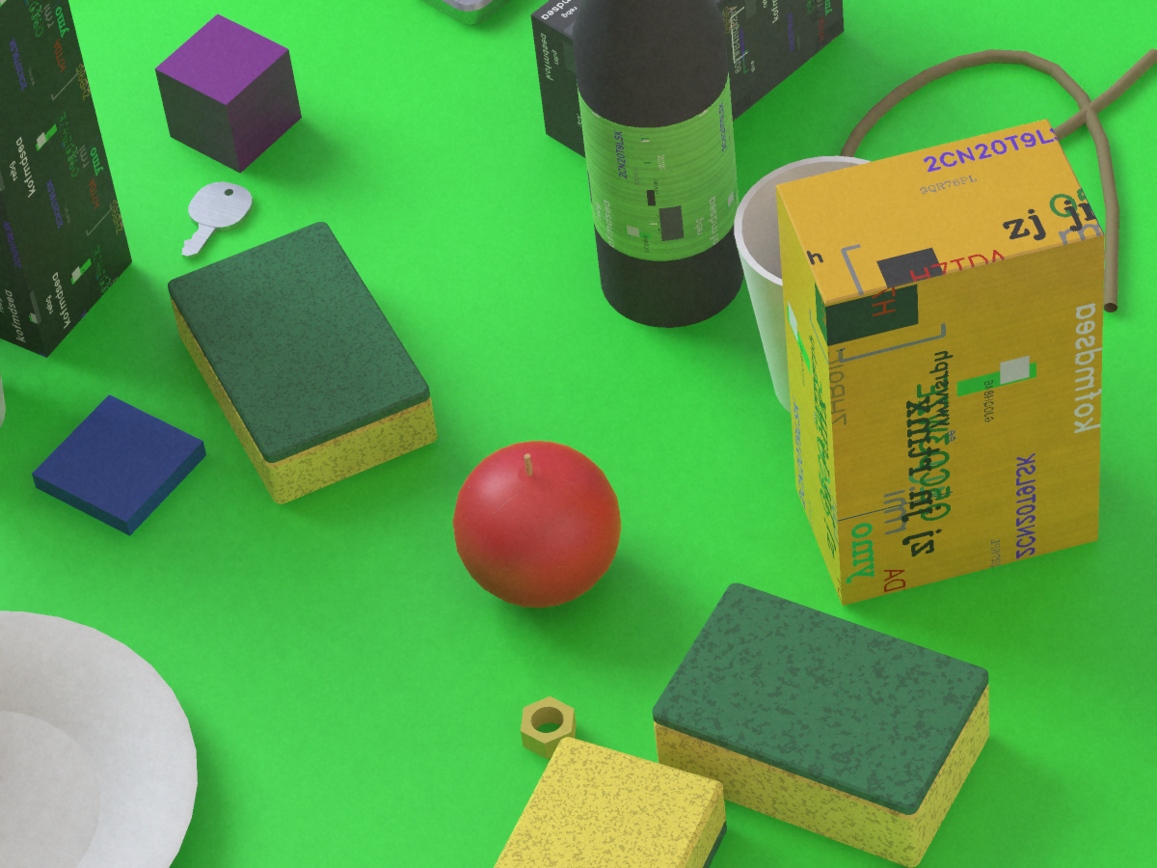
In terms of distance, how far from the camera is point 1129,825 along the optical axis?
144.5 centimetres

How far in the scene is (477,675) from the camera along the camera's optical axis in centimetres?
151.6

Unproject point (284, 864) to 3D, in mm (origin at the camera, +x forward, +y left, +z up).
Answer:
(1465, 109, -160)

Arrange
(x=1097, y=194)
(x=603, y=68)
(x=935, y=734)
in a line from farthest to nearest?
(x=1097, y=194)
(x=603, y=68)
(x=935, y=734)

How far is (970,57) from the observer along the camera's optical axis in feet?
5.608

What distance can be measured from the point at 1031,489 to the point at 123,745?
0.357 metres

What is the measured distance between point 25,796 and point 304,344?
22.4 centimetres

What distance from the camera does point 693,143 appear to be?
5.094 ft

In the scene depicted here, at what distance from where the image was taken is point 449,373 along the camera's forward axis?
1.621 meters

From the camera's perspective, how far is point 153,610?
1.551 meters

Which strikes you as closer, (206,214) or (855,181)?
(855,181)

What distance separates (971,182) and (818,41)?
0.308m

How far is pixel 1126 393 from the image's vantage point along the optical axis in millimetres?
1583

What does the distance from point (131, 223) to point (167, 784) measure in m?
0.313

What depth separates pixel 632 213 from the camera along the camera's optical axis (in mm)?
1580

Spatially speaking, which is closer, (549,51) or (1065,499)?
(1065,499)

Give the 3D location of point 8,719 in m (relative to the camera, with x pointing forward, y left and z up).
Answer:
(1.516, 0.219, -0.110)
